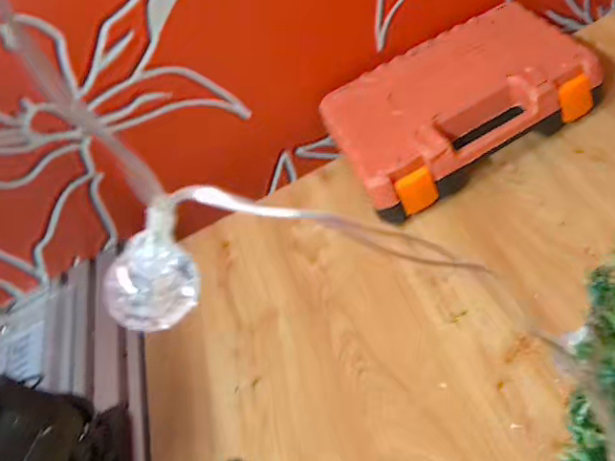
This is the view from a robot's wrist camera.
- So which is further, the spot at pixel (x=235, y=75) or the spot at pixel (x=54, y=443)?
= spot at pixel (x=235, y=75)
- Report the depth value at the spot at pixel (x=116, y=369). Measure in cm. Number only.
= 67.7
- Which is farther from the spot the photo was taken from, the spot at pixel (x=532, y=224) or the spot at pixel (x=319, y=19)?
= spot at pixel (x=319, y=19)
